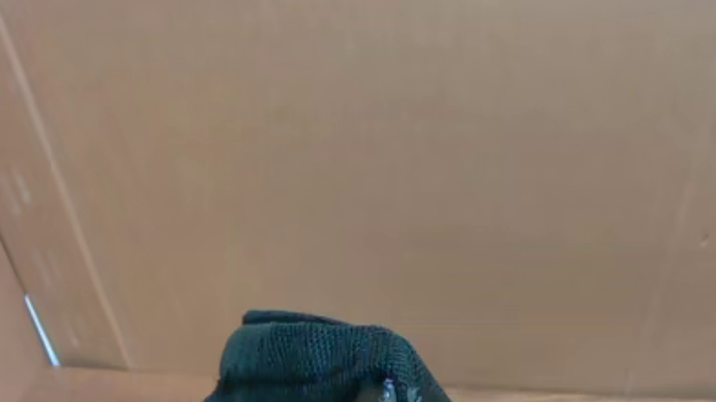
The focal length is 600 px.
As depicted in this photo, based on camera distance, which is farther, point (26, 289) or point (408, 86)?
point (26, 289)

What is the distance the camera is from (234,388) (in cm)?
10.3

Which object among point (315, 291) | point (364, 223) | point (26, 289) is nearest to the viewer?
point (364, 223)

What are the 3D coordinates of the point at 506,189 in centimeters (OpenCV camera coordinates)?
(15.6, -1.2, 61.1)

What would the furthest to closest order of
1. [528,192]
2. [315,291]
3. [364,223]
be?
[315,291] → [364,223] → [528,192]

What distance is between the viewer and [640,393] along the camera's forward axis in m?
0.75

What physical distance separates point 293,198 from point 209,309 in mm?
209

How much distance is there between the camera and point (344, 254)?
68.2 centimetres

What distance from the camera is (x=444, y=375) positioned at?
0.77m

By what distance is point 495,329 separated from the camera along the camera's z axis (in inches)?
28.29

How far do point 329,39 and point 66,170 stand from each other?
0.33 metres

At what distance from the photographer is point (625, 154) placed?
22.62 inches

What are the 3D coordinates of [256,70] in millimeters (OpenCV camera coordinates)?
(-96, -124, 575)

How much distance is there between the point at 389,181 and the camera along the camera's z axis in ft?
2.04

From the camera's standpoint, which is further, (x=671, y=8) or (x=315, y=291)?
(x=315, y=291)

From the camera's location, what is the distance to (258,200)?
2.148 feet

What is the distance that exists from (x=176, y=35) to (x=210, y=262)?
26.8 cm

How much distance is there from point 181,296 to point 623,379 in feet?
1.87

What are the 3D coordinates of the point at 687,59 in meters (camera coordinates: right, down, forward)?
(0.302, -0.130, 0.518)

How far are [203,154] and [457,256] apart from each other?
0.972 feet

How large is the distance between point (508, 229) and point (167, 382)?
503mm

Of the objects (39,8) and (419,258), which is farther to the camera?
(419,258)

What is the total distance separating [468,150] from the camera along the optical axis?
59.3 centimetres
